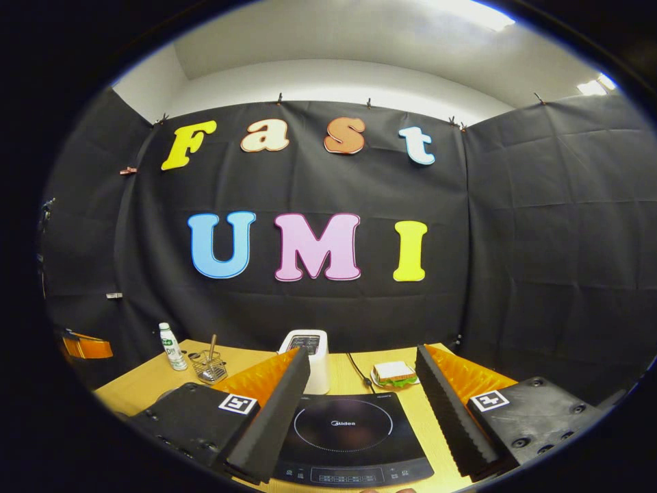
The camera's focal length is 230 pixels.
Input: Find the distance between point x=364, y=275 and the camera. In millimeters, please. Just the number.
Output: 968
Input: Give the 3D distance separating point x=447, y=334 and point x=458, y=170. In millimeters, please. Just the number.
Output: 1067
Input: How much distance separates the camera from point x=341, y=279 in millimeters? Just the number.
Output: 960
